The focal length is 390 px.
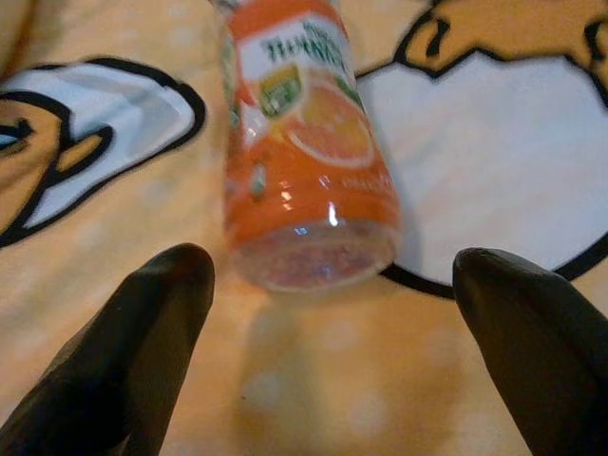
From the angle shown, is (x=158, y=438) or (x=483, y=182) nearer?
(x=158, y=438)

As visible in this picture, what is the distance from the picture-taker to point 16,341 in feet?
0.446

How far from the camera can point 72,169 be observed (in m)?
0.167

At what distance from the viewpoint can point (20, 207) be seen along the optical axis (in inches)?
6.35

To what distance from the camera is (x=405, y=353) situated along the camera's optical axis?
12.1cm

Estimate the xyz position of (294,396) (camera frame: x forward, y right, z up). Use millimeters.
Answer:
(120, -2, -53)

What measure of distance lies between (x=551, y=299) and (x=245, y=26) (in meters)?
0.136

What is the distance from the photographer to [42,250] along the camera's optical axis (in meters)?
0.151

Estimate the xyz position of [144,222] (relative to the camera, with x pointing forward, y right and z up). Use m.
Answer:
(0.154, -0.062, 0.001)

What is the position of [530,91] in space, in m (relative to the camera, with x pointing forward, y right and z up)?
(0.168, 0.099, 0.058)

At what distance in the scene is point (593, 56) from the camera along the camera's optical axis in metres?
0.175

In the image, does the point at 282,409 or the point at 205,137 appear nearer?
the point at 282,409

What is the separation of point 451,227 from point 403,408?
0.063 meters

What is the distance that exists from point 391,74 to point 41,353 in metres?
0.181

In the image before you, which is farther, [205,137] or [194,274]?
[205,137]

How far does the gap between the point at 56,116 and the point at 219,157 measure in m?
0.084

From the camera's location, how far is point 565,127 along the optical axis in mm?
157

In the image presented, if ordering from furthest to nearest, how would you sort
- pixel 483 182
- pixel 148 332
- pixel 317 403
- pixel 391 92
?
pixel 391 92, pixel 483 182, pixel 317 403, pixel 148 332

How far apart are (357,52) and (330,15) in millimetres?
39

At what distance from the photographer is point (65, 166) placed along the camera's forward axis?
0.168 m

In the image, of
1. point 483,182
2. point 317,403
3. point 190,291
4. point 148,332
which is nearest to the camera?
point 148,332

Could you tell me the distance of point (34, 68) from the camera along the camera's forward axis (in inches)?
7.90

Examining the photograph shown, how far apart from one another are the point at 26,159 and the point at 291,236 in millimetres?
137
